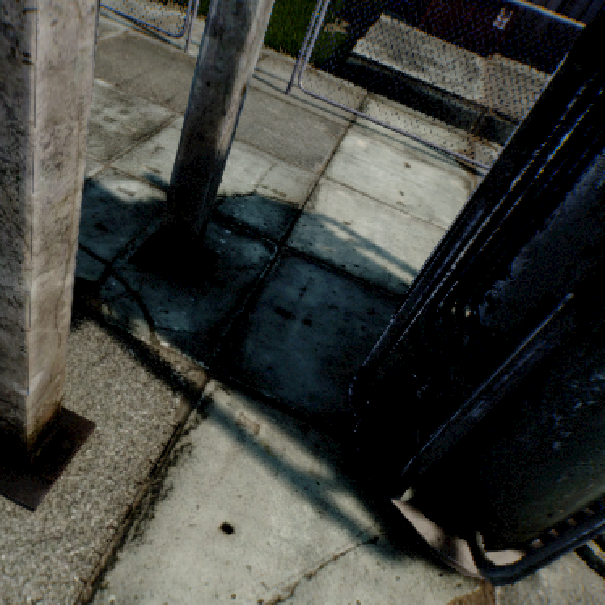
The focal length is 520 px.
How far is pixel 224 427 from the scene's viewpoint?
10.9ft

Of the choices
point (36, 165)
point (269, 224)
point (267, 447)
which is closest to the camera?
point (36, 165)

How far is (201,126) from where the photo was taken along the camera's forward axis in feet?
11.7

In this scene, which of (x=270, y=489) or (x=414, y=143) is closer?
(x=270, y=489)

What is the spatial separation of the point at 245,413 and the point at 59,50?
2.56 m

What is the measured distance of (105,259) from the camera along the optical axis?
408 cm

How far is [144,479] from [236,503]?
0.56 m

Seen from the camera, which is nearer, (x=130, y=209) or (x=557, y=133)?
(x=557, y=133)

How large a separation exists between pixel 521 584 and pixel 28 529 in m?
2.91

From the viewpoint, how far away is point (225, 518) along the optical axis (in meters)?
2.85

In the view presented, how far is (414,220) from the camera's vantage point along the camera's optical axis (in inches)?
264

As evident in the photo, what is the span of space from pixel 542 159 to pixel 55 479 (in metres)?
3.47

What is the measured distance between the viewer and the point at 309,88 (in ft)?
30.5

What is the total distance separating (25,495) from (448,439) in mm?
2132

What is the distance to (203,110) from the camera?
11.5 ft

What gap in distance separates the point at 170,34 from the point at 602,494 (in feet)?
28.1

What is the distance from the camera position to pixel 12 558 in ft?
7.36

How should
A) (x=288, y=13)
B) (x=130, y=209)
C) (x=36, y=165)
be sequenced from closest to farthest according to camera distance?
(x=36, y=165)
(x=130, y=209)
(x=288, y=13)

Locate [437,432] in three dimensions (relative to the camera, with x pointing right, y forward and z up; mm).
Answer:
(626, 2601, -633)

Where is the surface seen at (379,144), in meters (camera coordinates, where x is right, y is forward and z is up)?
(1.09, 8.33, 2.39)

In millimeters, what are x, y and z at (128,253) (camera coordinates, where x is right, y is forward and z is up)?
(-1495, 4249, 419)

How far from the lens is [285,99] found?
333 inches

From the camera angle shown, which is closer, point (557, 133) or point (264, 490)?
point (264, 490)
